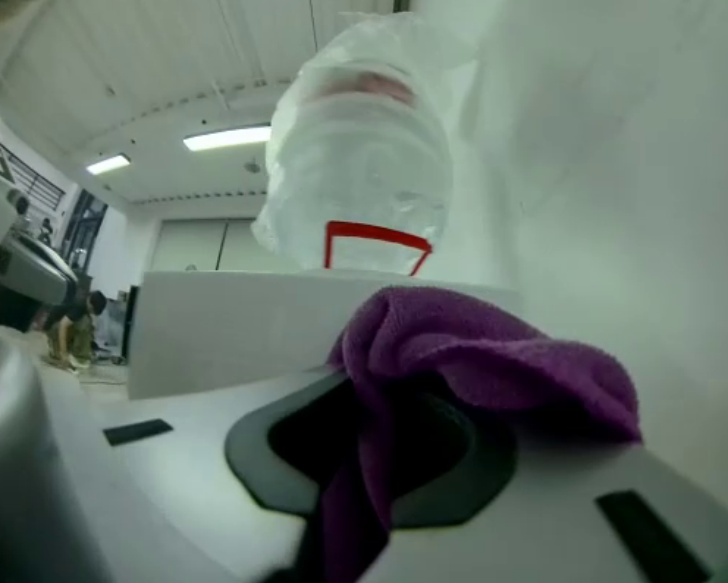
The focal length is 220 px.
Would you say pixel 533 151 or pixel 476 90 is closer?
pixel 533 151

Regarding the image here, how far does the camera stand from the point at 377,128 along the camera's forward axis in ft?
0.630

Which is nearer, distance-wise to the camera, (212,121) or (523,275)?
(523,275)

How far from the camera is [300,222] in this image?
8.61 inches

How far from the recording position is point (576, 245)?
15.9 cm

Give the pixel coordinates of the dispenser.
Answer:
(239, 322)

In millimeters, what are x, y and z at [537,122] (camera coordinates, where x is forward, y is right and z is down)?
(169, 208, -194)

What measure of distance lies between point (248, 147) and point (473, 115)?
9.804 ft

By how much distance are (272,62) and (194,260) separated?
331.6cm

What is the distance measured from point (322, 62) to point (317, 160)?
0.669 ft

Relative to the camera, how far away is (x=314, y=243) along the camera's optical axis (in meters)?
0.226

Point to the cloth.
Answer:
(489, 360)

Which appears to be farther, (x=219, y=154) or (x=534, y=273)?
(x=219, y=154)

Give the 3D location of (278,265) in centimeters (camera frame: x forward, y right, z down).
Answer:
(333.6, -133.8, -38.4)

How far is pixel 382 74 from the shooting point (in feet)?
0.674

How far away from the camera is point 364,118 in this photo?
0.628ft

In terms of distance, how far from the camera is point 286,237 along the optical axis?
0.751 ft

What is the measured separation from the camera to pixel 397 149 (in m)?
0.198

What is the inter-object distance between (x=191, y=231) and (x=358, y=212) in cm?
462.5
